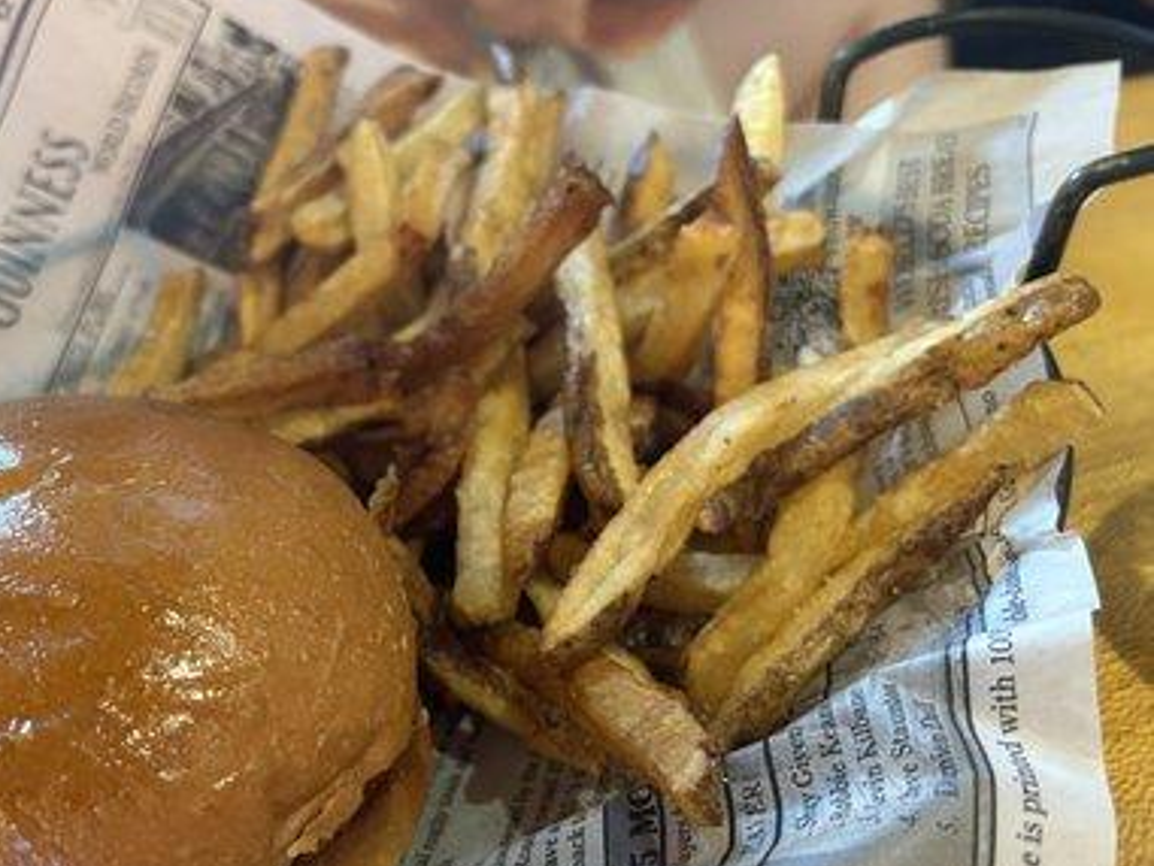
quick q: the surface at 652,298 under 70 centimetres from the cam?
Yes.

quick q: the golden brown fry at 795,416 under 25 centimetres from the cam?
No.

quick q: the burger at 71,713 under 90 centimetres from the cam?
Yes.

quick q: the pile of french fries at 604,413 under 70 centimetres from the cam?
Yes.

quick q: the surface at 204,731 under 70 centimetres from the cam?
Yes.

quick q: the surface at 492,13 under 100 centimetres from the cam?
Yes.

